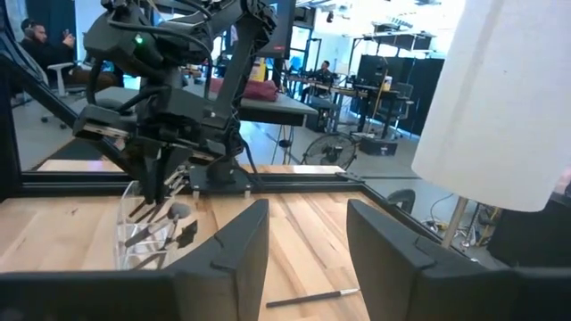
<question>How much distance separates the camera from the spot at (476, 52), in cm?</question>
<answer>Around 32 cm.</answer>
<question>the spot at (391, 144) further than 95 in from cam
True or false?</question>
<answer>True.</answer>
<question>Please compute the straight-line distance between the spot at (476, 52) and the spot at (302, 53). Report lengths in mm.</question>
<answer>Around 4576 mm.</answer>
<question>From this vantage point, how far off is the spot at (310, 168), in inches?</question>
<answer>Around 33 in.</answer>
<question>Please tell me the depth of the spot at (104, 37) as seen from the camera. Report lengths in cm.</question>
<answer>Around 31 cm.</answer>
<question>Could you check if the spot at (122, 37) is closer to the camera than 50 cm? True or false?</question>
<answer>True.</answer>
